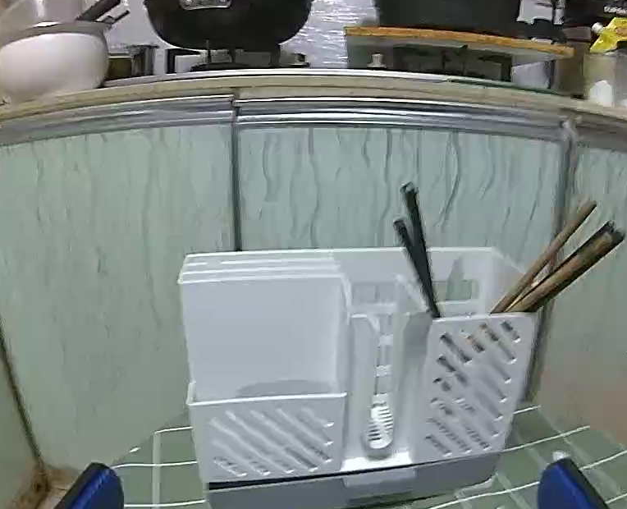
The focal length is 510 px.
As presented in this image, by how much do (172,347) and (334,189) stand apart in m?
0.35

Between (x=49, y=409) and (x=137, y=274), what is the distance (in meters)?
0.35

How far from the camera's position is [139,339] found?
75.2cm

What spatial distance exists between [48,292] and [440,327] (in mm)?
662

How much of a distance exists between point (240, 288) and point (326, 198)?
380 millimetres

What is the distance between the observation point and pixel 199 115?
649 mm

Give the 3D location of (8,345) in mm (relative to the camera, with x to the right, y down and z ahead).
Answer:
(-547, 142, 773)

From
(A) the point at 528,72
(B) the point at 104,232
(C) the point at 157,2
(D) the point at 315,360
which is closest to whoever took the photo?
(D) the point at 315,360

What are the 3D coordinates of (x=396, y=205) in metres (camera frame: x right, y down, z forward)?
(0.111, -0.067, 0.673)

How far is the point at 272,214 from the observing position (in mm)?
686

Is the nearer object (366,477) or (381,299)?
(366,477)

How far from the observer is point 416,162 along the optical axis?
2.145ft

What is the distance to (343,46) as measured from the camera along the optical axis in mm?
1158

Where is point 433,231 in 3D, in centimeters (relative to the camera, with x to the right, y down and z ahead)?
(16.4, -3.3, 68.0)

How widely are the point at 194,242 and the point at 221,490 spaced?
0.43 metres

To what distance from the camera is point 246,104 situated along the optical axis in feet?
2.12

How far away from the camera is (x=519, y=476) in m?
0.39

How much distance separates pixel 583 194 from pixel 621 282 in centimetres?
15.7

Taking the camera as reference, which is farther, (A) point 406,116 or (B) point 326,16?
(B) point 326,16

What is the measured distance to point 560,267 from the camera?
0.30 meters

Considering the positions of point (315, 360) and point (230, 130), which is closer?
point (315, 360)

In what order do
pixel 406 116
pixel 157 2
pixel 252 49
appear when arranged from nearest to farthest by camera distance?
pixel 406 116 < pixel 157 2 < pixel 252 49

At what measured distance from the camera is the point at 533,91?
2.147 ft
